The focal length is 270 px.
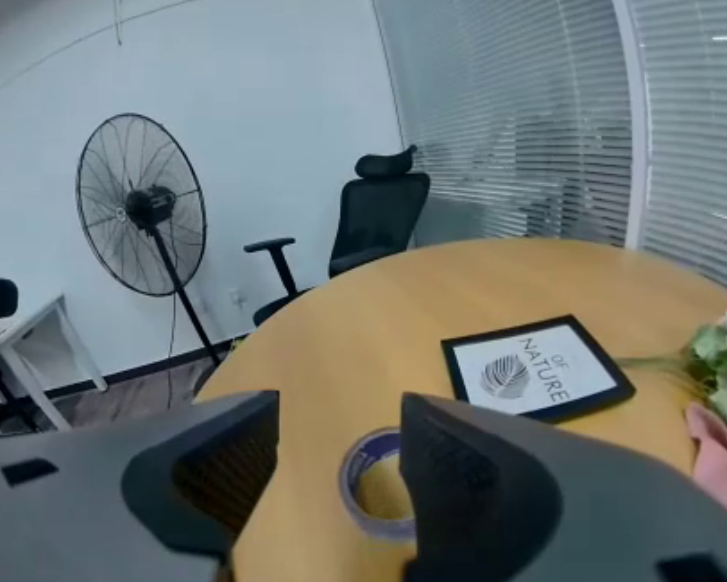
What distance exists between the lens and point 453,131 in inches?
36.90

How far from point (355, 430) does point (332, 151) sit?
1.369 meters

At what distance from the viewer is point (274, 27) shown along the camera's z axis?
975 millimetres

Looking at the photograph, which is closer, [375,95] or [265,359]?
[265,359]

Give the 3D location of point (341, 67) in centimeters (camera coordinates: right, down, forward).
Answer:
(-9.3, -117.4, 114.5)

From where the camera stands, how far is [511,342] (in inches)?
13.85

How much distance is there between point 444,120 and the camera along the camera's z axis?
3.118ft

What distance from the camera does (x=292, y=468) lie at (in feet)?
0.845

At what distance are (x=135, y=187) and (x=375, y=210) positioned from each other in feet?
3.423

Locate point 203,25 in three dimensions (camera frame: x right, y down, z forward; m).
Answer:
(-0.794, -1.352, 0.856)

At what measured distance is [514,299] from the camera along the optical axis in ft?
1.477

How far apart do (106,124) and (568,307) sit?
4.844ft

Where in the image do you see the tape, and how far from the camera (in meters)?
(375, 480), 0.233 meters

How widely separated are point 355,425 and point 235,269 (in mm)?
1364

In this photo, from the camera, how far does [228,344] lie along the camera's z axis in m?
1.593

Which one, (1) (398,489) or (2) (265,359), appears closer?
(1) (398,489)

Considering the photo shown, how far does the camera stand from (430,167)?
1159mm

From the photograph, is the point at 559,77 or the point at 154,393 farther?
the point at 154,393
